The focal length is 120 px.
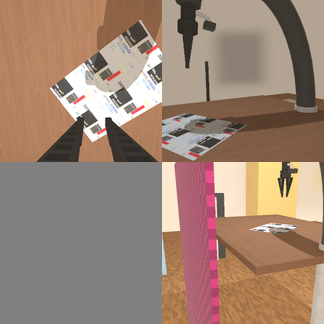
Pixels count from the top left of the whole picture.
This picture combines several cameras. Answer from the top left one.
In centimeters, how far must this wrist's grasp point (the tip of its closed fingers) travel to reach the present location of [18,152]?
39.8

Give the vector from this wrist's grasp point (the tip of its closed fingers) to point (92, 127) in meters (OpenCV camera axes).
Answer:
(0.019, 0.092, 0.207)

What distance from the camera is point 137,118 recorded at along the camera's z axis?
0.321 m

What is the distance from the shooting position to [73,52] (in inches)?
12.22

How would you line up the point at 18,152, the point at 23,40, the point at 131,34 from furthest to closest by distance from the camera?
the point at 18,152, the point at 23,40, the point at 131,34

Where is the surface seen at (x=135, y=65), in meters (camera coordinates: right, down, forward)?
(0.141, -0.039, 0.294)

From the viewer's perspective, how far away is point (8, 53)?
0.338 m

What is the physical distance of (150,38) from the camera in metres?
0.277

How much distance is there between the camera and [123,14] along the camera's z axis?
276 millimetres

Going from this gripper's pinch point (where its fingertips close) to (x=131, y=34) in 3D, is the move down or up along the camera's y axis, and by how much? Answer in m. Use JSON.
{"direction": "up", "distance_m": 0.165}

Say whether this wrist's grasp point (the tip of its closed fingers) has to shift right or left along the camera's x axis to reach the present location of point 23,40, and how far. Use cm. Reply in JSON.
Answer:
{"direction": "left", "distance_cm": 17.3}

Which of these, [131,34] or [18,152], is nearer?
[131,34]

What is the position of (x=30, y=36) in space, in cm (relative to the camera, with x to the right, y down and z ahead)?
(-13.5, -11.9, 31.9)

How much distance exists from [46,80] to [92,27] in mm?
192

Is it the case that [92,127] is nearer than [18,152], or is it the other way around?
[92,127]

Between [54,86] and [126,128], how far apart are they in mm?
241

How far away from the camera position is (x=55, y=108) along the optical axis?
0.351m

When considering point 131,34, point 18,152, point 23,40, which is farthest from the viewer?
point 18,152

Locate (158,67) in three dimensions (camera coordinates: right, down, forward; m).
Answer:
(0.198, -0.035, 0.287)

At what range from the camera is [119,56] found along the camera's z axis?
0.970 feet

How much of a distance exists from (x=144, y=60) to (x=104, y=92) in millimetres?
132

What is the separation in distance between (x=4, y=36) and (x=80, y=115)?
12.10 inches

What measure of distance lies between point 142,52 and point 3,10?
14.88 inches

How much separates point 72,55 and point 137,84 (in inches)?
7.55

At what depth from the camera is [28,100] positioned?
0.358 meters

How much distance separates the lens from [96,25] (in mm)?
289
